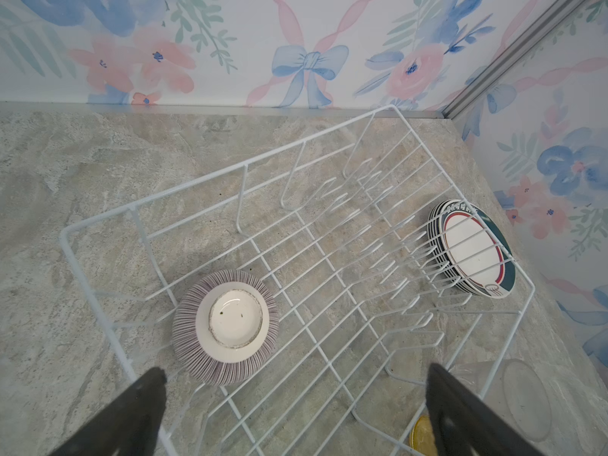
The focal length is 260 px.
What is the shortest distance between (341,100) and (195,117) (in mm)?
316

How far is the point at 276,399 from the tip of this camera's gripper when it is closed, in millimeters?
241

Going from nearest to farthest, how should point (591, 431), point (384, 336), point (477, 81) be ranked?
point (384, 336) < point (591, 431) < point (477, 81)

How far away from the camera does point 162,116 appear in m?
0.372

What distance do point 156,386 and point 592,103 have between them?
2.733ft

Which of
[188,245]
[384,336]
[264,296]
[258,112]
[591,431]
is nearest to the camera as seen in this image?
[264,296]

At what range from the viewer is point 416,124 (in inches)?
25.55

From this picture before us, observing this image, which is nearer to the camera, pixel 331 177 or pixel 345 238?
pixel 345 238

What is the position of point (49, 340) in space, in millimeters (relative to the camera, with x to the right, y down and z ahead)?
(-245, 101, 230)

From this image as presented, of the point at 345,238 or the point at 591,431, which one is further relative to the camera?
the point at 591,431

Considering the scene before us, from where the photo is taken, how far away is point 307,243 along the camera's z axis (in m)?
0.389

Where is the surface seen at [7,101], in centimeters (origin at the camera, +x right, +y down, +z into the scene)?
(-37.1, -14.8, 30.3)

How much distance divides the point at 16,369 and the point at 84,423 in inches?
2.96

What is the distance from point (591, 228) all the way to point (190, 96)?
0.836m

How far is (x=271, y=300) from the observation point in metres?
0.272

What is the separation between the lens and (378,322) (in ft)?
1.271

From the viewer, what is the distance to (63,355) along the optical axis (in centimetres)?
23.0

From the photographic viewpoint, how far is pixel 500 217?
2.094 feet

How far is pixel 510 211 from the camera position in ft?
2.267

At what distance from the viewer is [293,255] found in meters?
0.371

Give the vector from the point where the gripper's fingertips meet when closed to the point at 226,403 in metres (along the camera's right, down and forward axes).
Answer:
(-0.079, 0.126, 0.178)

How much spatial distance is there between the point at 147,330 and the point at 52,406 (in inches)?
3.53

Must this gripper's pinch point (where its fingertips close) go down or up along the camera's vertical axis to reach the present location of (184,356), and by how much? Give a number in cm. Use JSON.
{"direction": "down", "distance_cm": 5.9}

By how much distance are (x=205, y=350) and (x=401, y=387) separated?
0.286 m

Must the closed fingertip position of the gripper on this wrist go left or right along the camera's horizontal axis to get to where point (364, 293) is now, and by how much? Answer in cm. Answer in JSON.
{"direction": "right", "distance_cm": 9.8}

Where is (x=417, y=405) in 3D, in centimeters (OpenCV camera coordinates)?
(15.8, 23.3, 36.1)

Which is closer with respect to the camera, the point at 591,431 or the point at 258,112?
the point at 258,112
